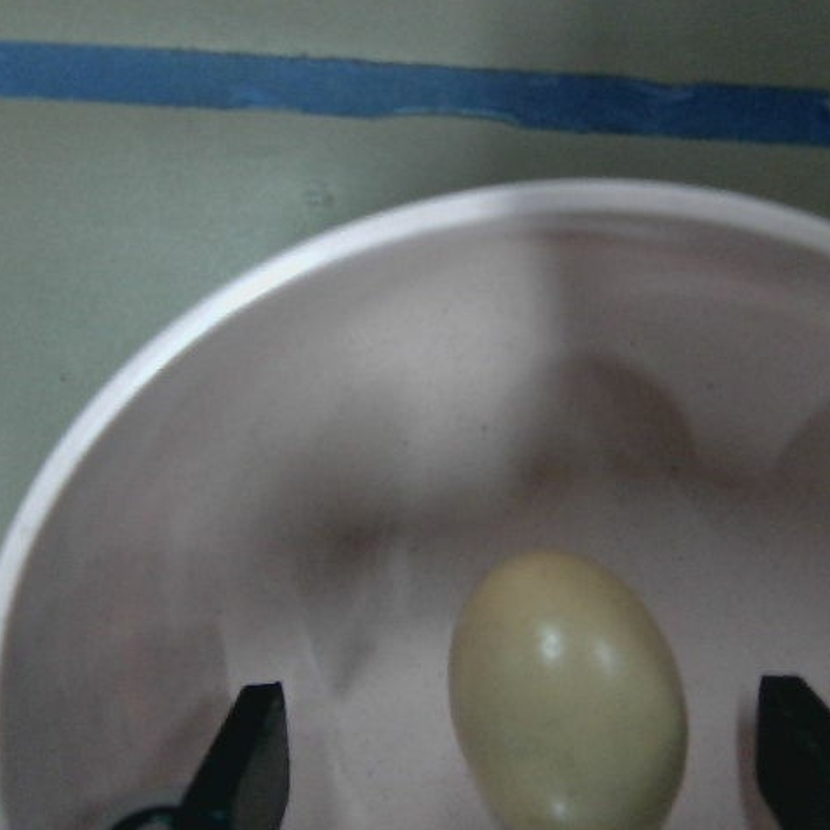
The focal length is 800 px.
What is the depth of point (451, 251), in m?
0.12
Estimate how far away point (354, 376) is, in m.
0.14
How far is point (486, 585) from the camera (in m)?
0.15
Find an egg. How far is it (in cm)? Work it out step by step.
Position in the image: (566, 700)
Opposite edges: (449, 690), (681, 690)
Apparent span = 681 - 449 = 232 px
Physical span ≈ 4.2 cm
Depth = focal length * physical span / apparent span = 800 * 4.2 / 232 = 14.5 cm
